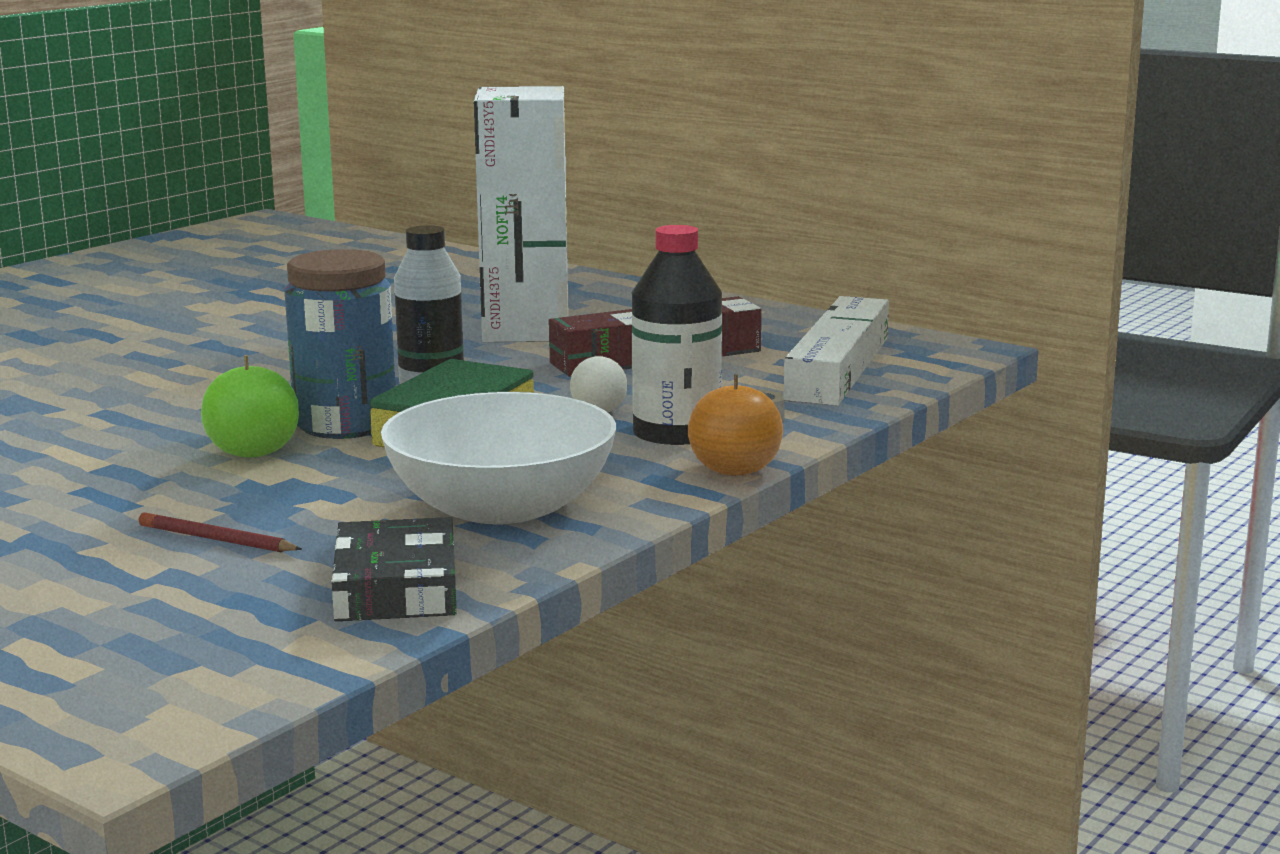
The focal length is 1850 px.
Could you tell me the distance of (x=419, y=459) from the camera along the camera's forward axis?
113.3cm

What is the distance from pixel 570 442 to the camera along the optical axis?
4.070ft

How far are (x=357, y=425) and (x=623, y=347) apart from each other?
254 millimetres

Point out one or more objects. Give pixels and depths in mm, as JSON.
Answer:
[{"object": "bowl", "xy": [499, 443], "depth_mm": 1256}]

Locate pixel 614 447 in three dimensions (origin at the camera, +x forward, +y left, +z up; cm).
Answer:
(131.4, 1.8, -1.5)

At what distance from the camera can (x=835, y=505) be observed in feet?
6.11

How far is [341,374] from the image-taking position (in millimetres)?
1314

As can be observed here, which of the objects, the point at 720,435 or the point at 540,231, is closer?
the point at 720,435

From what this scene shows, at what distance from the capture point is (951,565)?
1.80 metres

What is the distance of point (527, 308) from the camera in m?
1.56

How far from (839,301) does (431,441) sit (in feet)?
1.50

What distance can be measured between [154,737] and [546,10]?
1180mm

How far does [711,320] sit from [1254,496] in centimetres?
146.2

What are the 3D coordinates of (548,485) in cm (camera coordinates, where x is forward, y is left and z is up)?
(113.7, 5.6, -3.6)

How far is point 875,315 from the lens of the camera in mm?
1513

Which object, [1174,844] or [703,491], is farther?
[1174,844]

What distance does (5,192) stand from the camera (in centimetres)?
182.1

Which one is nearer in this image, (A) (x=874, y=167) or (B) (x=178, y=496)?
(B) (x=178, y=496)
